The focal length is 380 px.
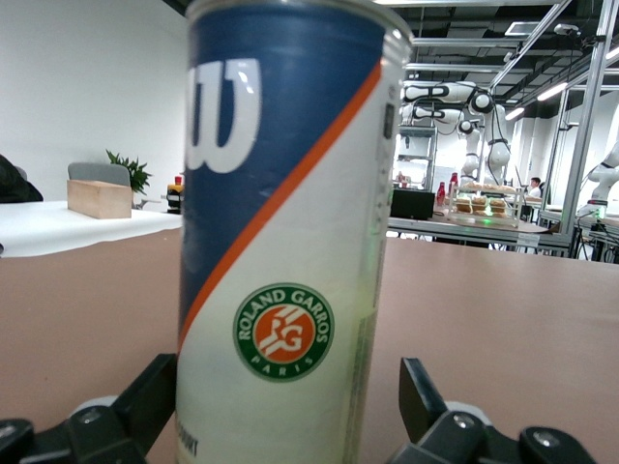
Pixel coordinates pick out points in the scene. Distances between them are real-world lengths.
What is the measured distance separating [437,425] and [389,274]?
578 millimetres

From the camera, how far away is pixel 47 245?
69.7 cm

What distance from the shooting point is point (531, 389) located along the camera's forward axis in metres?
0.32

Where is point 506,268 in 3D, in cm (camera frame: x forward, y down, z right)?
(80.4, 6.9, 41.8)

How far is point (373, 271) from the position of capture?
11.5 centimetres

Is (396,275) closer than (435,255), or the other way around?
(396,275)

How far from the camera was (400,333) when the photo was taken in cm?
40.9

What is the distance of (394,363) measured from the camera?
0.34 metres

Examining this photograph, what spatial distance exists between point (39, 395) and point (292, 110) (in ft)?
0.92

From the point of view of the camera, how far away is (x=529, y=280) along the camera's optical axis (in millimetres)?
710

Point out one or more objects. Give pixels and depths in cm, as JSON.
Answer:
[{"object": "can", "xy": [280, 193], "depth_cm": 9.7}]

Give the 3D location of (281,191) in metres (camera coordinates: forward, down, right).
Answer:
(0.097, -0.011, -0.008)

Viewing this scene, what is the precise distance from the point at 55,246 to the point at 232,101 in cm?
74.7

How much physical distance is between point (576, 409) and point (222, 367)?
0.31 metres

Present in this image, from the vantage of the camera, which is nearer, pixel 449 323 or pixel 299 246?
pixel 299 246

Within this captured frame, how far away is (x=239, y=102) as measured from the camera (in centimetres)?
9.4

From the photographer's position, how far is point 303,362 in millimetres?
105

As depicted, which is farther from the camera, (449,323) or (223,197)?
(449,323)
